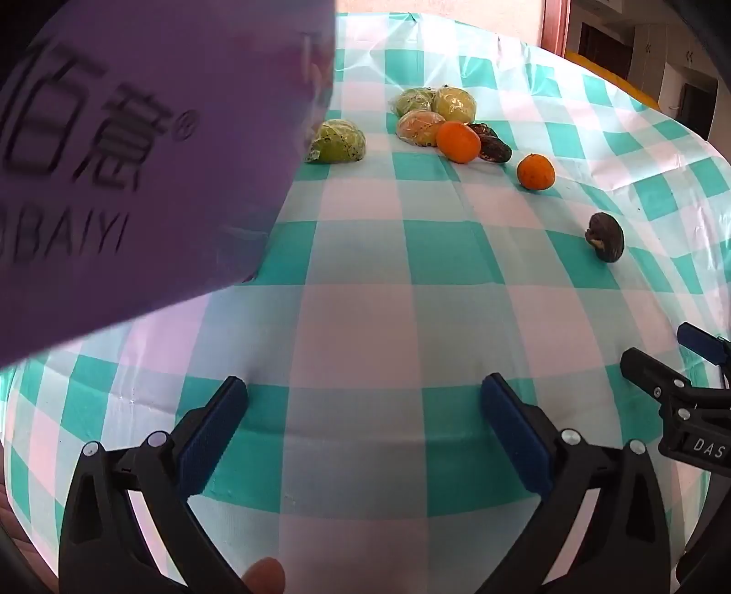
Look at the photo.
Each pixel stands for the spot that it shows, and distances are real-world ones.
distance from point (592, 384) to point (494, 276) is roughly 8.6 centimeters
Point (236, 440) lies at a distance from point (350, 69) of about 41.7 centimeters.
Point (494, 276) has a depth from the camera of 15.1 centimeters.
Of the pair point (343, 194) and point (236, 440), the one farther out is point (343, 194).
